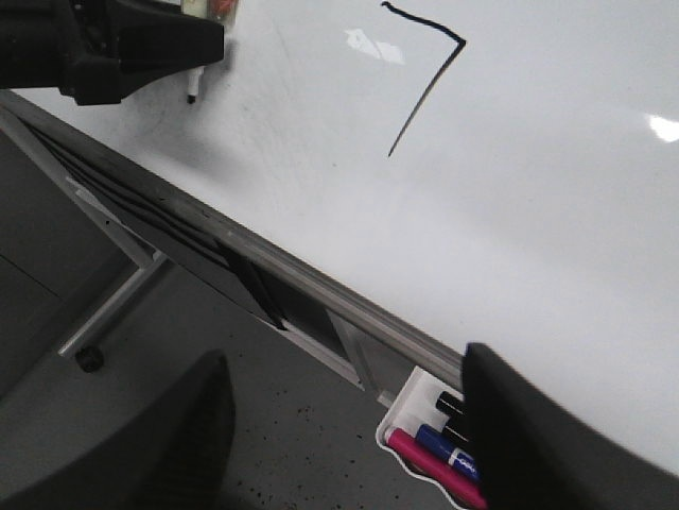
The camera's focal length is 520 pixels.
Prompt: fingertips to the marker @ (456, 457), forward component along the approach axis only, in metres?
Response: about 0.220 metres

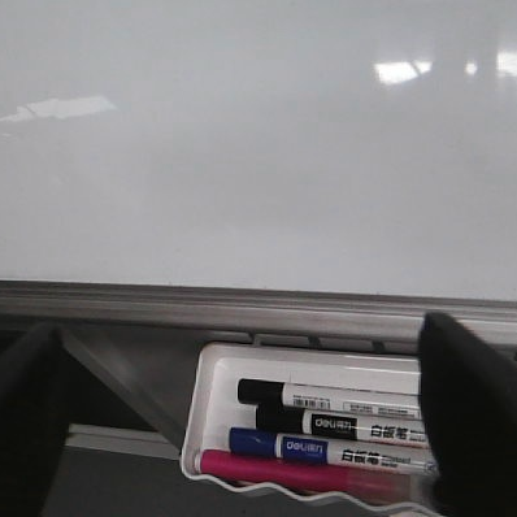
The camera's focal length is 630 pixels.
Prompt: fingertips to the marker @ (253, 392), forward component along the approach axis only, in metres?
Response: about 0.247 metres

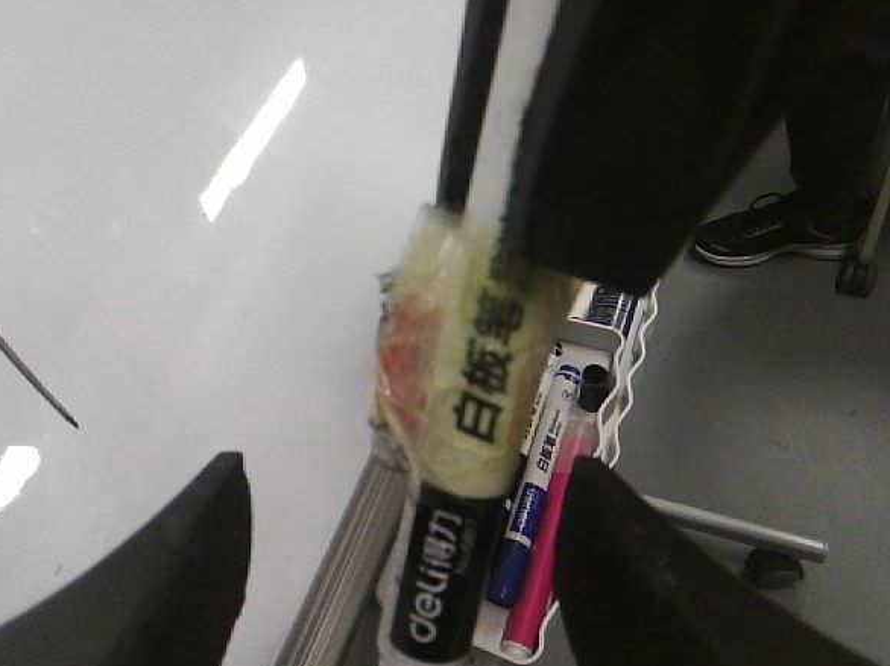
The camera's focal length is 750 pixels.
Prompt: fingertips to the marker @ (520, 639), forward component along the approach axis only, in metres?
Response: about 0.186 metres

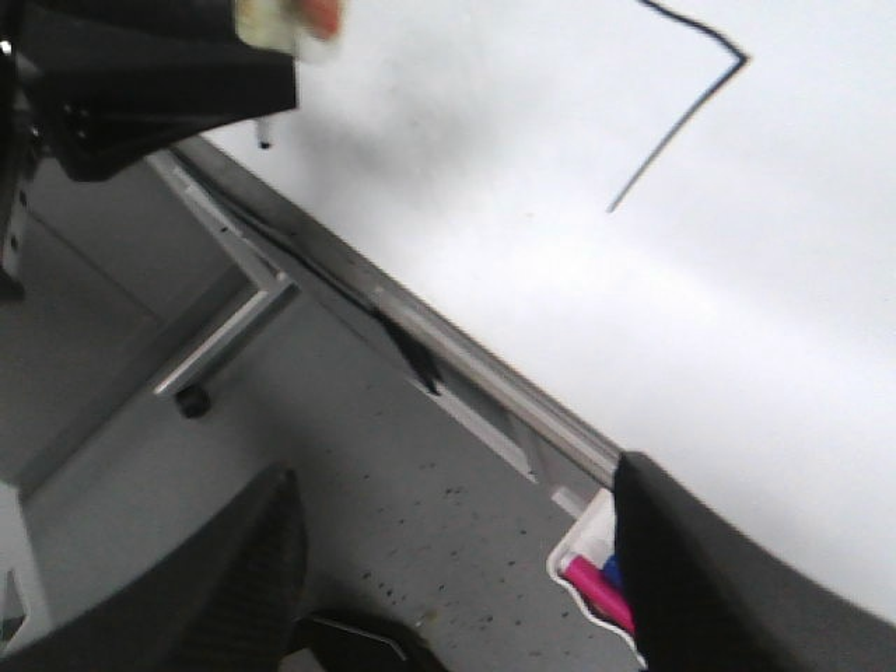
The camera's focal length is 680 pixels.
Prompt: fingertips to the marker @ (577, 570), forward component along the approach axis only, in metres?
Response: about 0.237 metres

